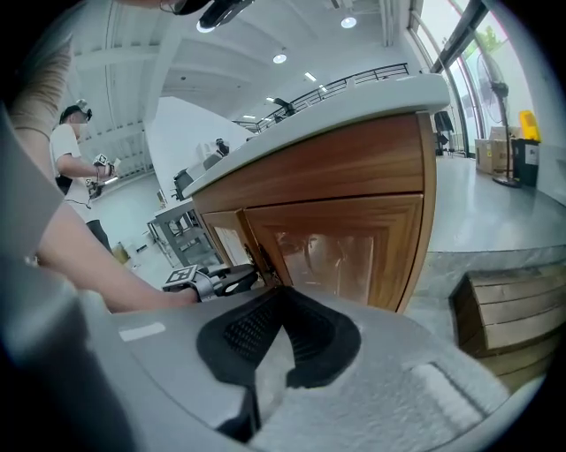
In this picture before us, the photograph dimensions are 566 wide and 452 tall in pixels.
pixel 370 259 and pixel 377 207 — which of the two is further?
pixel 370 259

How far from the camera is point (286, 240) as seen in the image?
0.754 feet

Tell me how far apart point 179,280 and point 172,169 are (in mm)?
3169

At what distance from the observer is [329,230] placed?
17.1 centimetres

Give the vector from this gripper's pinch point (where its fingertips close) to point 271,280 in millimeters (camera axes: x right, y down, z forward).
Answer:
(-18, 88, 201)

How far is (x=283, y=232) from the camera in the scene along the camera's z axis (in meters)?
0.224

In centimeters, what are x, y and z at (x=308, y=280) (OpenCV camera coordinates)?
(5.2, 11.7, 25.3)

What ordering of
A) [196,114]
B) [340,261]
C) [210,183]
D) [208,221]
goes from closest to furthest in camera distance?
1. [340,261]
2. [210,183]
3. [208,221]
4. [196,114]

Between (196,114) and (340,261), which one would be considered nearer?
(340,261)

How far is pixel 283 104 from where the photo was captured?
0.358 meters

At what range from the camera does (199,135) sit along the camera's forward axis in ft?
9.328

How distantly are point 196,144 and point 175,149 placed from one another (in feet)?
2.121

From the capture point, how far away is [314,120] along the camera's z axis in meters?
0.103

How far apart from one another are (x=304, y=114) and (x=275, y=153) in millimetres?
61

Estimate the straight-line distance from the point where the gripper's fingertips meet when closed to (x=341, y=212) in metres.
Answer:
0.108

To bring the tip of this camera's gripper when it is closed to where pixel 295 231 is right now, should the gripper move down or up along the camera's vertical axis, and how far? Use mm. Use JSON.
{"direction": "up", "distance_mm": 38}

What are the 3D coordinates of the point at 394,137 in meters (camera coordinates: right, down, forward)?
(0.095, -0.072, 0.082)

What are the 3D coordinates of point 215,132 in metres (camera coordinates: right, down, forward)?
(-1.948, -2.603, 3.222)

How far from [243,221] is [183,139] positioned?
3.766 metres

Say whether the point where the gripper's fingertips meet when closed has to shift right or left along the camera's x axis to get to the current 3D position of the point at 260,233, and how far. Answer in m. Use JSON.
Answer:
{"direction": "left", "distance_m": 0.037}

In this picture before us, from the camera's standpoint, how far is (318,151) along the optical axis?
0.416ft

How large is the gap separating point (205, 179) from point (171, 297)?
23.7 cm

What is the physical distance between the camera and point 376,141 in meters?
0.093

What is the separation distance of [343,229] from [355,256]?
45 mm

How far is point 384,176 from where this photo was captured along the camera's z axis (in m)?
0.104

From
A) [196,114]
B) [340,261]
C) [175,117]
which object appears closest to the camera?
[340,261]

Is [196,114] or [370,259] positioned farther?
[196,114]
